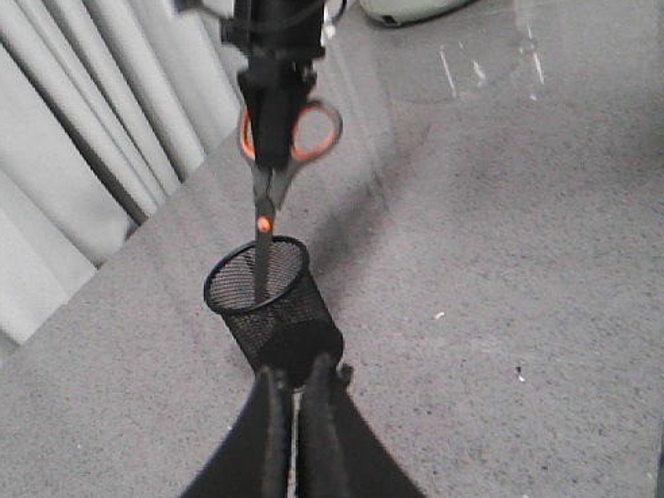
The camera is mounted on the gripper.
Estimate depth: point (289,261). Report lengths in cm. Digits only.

53.1

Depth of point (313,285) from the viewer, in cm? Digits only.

52.4

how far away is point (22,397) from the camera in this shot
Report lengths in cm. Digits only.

64.5

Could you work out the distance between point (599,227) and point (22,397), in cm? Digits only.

55.7

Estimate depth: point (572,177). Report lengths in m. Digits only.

0.643

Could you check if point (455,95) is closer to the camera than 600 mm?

nope

